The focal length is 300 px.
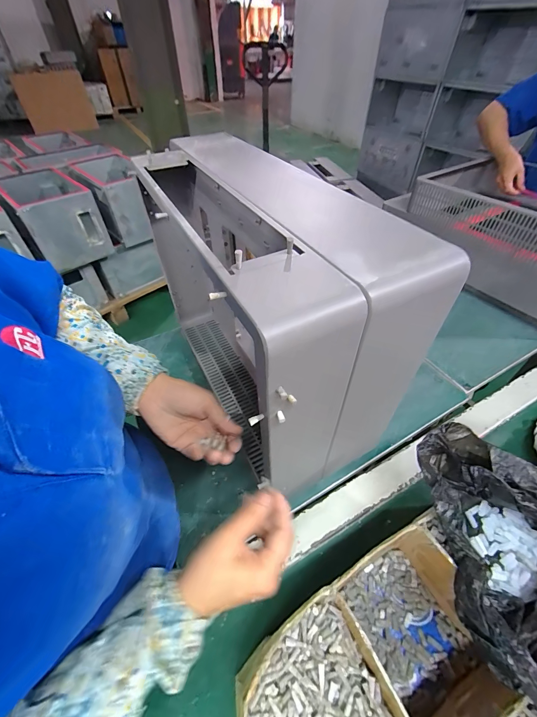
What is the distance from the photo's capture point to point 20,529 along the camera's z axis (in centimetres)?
17.6

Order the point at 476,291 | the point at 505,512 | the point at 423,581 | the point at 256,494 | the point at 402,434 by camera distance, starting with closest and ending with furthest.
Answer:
the point at 256,494, the point at 505,512, the point at 423,581, the point at 402,434, the point at 476,291

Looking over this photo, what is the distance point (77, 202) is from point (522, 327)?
1677 mm

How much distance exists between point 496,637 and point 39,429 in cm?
39.0

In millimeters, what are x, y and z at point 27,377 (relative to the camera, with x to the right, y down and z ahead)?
(-170, 12, 210)

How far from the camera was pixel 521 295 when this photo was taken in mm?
687

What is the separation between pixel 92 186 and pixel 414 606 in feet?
5.92

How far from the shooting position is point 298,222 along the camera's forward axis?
30.0 centimetres

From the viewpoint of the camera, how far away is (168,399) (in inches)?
12.81

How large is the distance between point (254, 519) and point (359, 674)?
17.8 centimetres

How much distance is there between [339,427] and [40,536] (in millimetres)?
329

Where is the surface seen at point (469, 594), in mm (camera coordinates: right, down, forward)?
(183, 213, 283)

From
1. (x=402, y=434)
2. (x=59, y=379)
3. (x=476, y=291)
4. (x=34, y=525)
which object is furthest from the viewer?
(x=476, y=291)

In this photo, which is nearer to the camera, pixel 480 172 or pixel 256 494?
pixel 256 494

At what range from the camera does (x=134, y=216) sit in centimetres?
143.1

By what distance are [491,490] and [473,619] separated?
0.13m

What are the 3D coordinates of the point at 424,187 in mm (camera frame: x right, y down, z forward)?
(409, -454, 762)

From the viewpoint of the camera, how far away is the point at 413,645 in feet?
1.18

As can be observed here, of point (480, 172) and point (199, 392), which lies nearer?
point (199, 392)

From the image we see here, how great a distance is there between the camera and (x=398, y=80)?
169.7 centimetres

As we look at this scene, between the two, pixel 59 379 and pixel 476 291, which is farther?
pixel 476 291

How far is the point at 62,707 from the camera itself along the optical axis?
0.743 ft

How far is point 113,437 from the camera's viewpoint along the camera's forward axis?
260 mm
